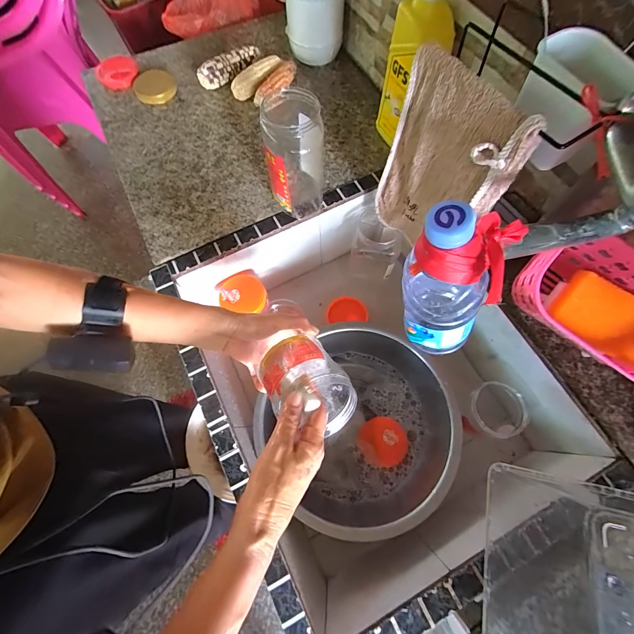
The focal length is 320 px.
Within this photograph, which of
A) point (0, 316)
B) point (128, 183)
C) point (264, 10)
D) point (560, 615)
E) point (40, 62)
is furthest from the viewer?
point (40, 62)

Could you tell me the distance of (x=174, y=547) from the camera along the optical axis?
1.580ft

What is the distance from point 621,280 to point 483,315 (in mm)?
198

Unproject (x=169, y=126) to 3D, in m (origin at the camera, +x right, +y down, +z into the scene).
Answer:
(-0.311, -0.401, 0.669)

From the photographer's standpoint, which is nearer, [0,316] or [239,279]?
[0,316]

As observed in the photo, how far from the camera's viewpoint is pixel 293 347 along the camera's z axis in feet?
1.265

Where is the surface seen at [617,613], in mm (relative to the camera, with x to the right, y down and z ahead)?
(249, 246, 263)

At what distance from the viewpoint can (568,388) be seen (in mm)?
469

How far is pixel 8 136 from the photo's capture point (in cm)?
101.9

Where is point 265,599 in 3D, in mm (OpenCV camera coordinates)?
(-150, 817, 917)

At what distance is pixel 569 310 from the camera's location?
0.409 m

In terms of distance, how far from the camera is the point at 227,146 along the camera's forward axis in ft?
2.144

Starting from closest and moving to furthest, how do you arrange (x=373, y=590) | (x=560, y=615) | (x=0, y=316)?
(x=0, y=316) → (x=560, y=615) → (x=373, y=590)

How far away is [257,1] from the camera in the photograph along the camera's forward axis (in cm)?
82.9

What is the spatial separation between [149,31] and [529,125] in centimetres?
130.4

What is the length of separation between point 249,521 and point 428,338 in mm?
223

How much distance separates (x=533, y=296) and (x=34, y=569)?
56.9 centimetres

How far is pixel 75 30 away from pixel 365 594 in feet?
5.395

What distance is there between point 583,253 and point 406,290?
29.5 cm

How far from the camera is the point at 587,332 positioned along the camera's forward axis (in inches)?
16.02

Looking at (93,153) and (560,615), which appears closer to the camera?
(560,615)

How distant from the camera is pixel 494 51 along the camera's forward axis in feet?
1.452

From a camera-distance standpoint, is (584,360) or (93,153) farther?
(93,153)
